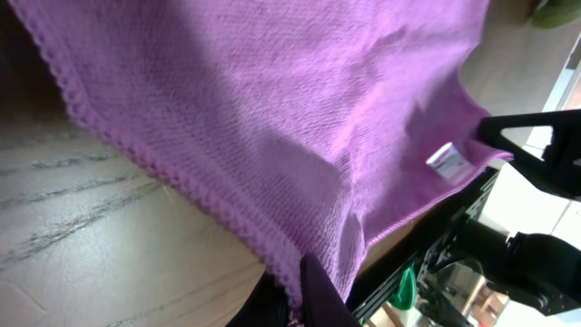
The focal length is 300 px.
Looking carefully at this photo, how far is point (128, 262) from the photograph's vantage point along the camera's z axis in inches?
4.91

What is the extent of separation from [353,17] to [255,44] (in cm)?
6.1

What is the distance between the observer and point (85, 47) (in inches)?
3.29

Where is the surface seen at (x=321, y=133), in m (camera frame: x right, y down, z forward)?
(0.017, -0.017, 0.171)

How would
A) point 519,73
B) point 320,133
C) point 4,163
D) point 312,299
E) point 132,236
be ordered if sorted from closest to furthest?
point 312,299 → point 4,163 → point 132,236 → point 320,133 → point 519,73

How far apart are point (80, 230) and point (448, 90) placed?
27.4 centimetres

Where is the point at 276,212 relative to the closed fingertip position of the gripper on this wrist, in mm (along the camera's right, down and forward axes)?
(-6, -12, 36)

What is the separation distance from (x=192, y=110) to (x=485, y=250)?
43.4 cm

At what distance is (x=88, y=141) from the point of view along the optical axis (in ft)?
0.32

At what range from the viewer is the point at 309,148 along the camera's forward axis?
16.7 centimetres

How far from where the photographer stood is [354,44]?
159 mm

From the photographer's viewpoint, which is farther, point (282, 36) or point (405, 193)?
point (405, 193)

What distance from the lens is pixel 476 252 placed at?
0.40m

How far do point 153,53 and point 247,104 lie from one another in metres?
0.04

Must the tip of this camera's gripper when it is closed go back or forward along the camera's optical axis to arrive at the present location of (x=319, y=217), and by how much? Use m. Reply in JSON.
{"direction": "forward", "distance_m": 0.052}

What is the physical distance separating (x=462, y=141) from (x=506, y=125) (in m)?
0.03

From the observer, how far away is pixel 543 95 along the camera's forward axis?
26.96 inches

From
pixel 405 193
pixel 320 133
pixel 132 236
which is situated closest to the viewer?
pixel 132 236

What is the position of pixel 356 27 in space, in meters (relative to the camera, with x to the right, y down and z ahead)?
(0.033, -0.071, 0.154)

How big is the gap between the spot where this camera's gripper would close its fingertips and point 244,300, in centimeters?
11.9

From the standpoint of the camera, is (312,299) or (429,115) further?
(429,115)

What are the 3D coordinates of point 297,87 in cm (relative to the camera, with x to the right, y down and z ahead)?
(0.2, -3.8, 14.7)

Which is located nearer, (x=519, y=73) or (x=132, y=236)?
(x=132, y=236)

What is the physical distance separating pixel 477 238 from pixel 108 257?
0.44 m

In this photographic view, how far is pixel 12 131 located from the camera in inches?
3.24

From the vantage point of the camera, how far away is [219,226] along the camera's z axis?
15.3 centimetres

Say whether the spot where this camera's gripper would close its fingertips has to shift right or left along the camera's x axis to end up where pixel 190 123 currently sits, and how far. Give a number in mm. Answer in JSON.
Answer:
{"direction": "left", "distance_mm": 39}
